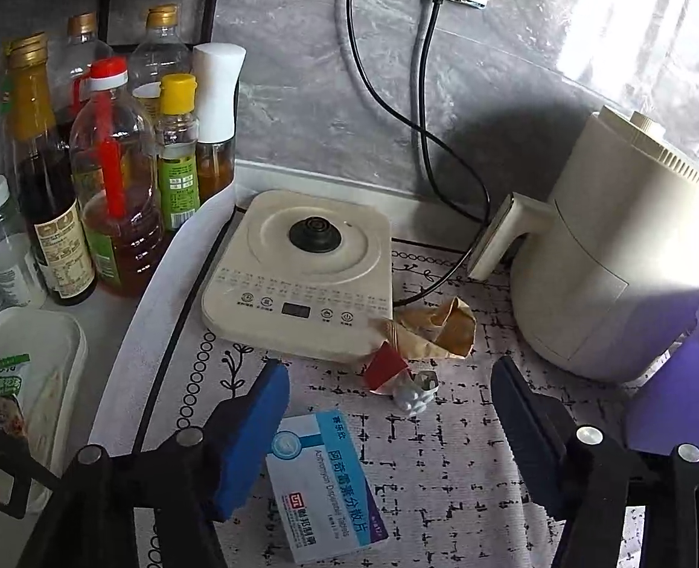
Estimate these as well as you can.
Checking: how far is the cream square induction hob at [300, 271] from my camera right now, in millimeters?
Maybe 358 mm.
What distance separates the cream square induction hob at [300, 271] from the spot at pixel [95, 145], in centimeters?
About 22.3 cm apart.
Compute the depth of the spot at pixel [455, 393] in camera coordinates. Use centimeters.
Looks like 31.9 cm.
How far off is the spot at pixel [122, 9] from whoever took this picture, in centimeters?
Estimated at 29.3 cm.
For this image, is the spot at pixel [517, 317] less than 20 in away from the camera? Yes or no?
Yes.
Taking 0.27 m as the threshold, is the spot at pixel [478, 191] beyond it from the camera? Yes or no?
Yes.
